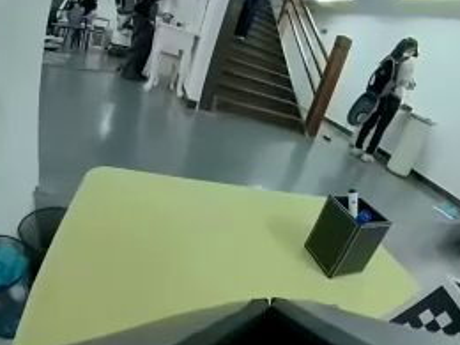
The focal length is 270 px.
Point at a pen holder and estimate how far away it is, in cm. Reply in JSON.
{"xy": [345, 237], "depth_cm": 40.7}
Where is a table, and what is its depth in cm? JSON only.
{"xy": [167, 241], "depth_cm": 38.4}
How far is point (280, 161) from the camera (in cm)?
211.2
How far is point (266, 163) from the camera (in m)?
1.979
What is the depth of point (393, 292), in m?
0.435
